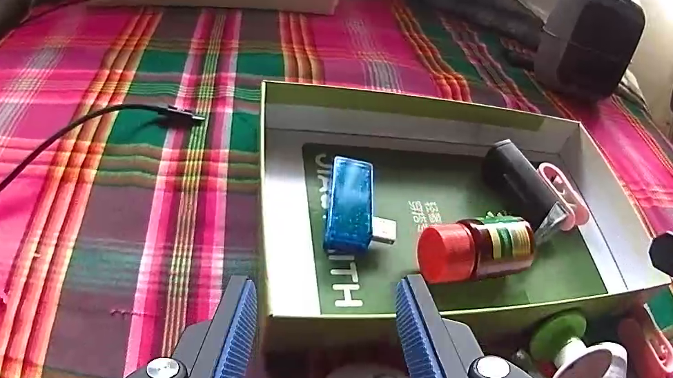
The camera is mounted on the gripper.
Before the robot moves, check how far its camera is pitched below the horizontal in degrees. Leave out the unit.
45
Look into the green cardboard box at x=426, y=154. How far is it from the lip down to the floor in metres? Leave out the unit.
0.034
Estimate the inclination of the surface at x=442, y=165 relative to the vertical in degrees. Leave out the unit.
88
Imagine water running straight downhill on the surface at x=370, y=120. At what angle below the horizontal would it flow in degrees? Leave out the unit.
87
